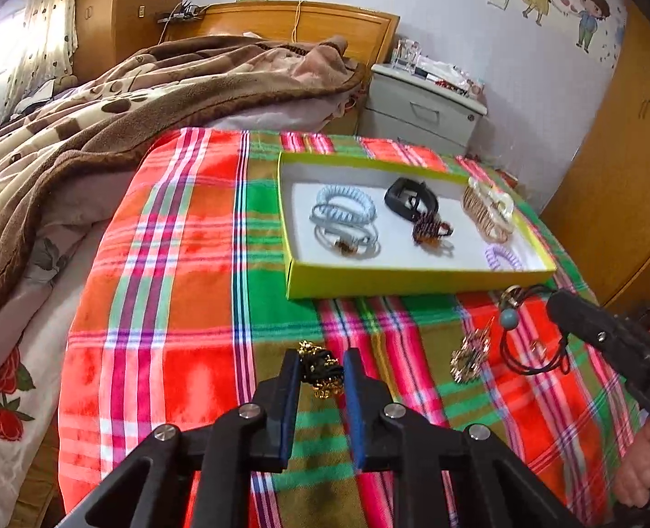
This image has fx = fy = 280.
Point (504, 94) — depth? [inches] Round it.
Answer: 37 in.
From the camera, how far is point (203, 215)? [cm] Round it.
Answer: 22 cm.
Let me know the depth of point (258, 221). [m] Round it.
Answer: 0.23 m.
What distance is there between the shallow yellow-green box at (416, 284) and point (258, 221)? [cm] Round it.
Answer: 13 cm.
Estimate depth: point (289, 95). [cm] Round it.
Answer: 53 cm.
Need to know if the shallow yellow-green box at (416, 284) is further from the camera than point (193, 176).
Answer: No.
